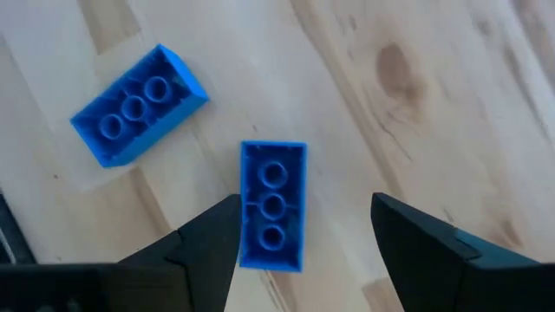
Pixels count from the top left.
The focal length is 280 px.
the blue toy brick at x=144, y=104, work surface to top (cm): 2.3
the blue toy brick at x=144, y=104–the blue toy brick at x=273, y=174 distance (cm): 7.3
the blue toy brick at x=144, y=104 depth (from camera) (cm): 13.9
